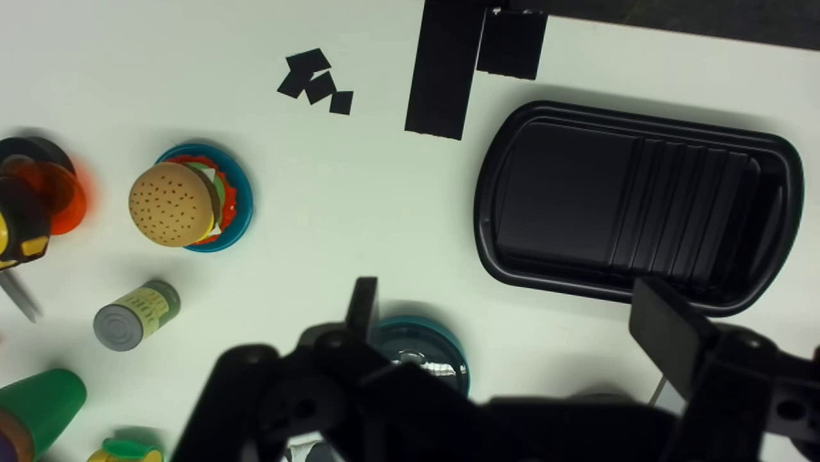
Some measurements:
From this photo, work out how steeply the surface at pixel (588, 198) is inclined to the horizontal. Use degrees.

~1°

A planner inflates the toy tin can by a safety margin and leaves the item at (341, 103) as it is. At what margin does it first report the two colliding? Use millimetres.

~225 millimetres

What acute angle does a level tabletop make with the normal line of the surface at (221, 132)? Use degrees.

~90°

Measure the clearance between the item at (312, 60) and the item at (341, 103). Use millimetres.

~21 millimetres

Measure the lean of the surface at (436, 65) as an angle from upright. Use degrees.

~89°

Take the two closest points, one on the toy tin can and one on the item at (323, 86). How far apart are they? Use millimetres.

~218 millimetres

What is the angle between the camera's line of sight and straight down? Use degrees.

~14°

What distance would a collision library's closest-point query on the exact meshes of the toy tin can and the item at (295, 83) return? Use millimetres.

~209 millimetres

